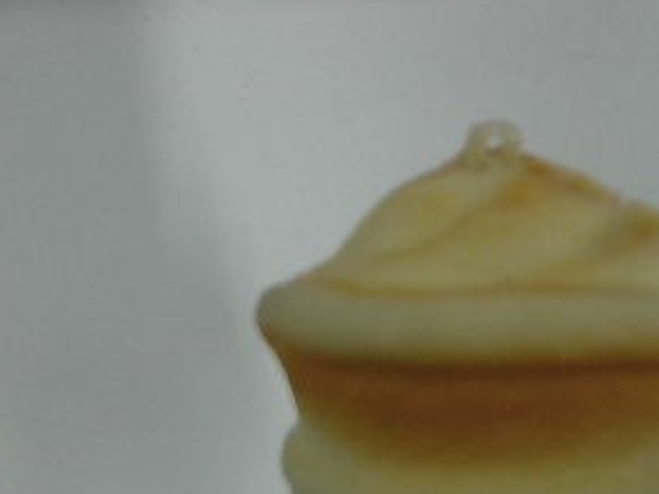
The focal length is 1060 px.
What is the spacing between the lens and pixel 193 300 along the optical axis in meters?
0.248

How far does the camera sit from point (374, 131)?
0.753 feet

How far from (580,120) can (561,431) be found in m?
0.127

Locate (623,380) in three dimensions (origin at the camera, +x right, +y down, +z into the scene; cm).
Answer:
(3.2, 1.5, 11.4)

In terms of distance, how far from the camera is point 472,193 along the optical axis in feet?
0.395

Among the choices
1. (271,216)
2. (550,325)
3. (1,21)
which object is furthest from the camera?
(271,216)

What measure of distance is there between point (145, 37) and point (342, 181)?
52mm

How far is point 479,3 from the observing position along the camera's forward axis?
217 mm

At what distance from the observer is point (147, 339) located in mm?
253

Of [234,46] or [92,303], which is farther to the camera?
[92,303]

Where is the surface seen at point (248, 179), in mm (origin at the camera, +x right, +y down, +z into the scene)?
(-18, -15, 234)

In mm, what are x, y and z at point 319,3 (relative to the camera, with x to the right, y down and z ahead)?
(-2, -50, 216)

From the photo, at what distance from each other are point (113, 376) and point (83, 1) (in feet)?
0.295

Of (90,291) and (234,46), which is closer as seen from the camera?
(234,46)

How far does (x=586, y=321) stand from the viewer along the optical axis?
11.2cm

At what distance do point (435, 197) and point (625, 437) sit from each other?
0.113 ft

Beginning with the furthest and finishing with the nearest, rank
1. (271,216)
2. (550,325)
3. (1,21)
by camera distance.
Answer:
(271,216), (1,21), (550,325)

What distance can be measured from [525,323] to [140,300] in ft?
0.495

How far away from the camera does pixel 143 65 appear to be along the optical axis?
0.221m

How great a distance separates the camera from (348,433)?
0.121 m

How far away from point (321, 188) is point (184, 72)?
0.128 ft

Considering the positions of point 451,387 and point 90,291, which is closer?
point 451,387

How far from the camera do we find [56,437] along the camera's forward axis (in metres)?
0.265
